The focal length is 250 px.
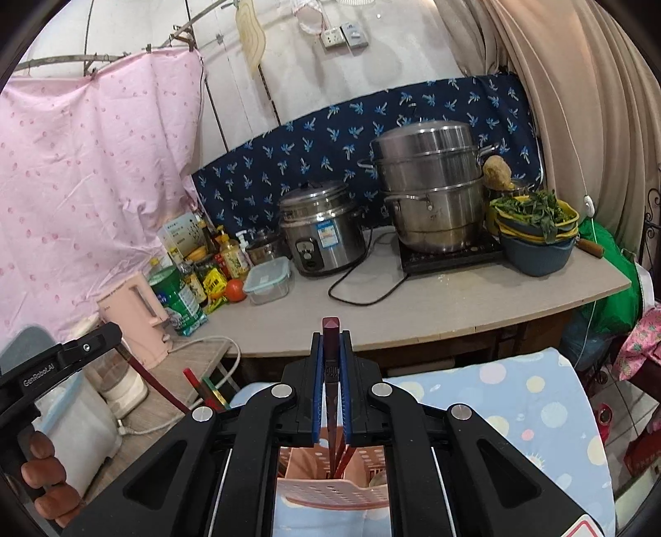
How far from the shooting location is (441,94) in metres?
0.676

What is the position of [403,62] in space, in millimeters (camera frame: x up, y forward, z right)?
(857, 724, 285)

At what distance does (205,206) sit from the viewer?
1.076m

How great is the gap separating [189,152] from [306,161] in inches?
22.32

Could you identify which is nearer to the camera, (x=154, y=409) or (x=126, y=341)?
(x=154, y=409)

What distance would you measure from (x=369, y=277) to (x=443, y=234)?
0.240 meters

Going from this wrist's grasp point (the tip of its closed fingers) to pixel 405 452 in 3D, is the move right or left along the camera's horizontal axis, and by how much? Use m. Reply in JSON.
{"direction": "right", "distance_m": 0.017}

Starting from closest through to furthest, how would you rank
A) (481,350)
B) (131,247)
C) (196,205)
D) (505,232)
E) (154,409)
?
(154,409) → (505,232) → (481,350) → (131,247) → (196,205)

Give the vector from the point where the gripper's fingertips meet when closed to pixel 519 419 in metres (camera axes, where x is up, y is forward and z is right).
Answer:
(-0.172, 0.128, 0.275)

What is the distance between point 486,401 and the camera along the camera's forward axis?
313 mm

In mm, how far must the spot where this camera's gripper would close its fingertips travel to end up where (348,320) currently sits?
449

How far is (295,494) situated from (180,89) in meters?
1.375

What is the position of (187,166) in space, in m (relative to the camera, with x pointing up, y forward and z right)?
(0.510, 0.962, -0.664)

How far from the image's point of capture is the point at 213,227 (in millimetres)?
1085

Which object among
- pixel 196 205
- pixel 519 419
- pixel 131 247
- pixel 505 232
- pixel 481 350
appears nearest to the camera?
pixel 519 419

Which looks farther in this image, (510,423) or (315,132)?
(315,132)

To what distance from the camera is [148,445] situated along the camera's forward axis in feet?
1.030

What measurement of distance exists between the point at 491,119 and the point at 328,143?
62.0cm

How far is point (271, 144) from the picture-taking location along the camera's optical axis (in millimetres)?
879

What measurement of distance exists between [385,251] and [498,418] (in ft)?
2.100

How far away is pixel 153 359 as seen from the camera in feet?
1.817

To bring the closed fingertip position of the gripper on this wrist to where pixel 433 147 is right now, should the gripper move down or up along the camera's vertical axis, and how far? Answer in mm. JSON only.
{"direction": "up", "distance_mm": 316}

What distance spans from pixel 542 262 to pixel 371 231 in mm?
641

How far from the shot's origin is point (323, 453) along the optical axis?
26.3 centimetres

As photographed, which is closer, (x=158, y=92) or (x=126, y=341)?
(x=126, y=341)

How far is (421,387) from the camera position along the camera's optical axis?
1.278 feet

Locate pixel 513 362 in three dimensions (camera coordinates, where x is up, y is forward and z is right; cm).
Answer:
(-14.9, 35.0, 32.0)
